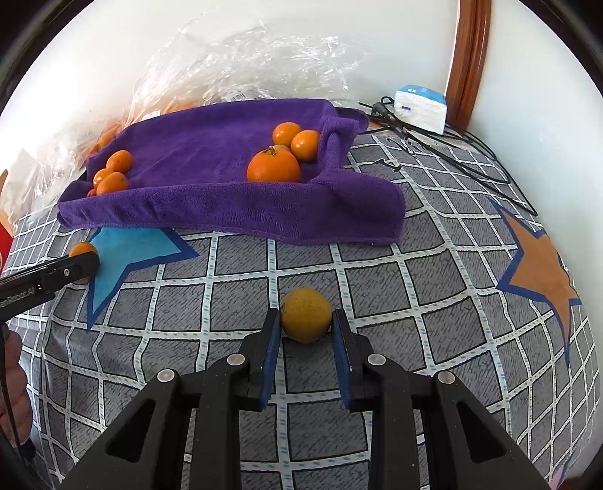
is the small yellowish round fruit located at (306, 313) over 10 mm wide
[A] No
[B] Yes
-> B
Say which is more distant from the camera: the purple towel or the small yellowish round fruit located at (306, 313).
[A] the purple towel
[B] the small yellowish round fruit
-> A
